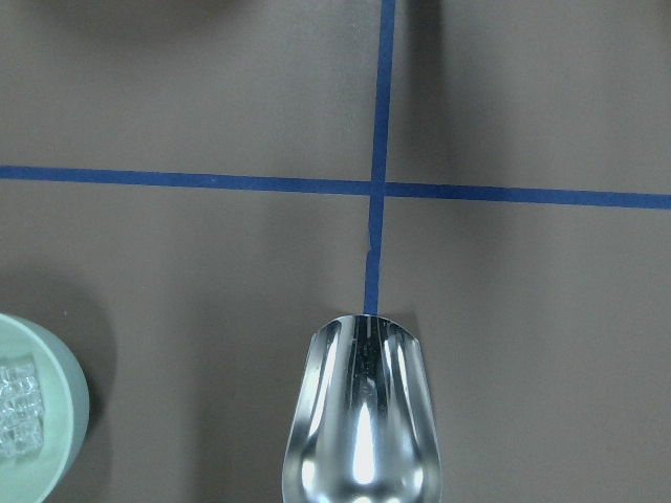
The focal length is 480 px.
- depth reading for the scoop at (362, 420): 311 mm
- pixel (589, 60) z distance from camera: 343 mm
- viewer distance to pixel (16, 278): 360 mm
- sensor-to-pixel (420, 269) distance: 343 mm
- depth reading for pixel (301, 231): 349 mm
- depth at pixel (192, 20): 362 mm
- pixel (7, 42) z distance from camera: 370 mm
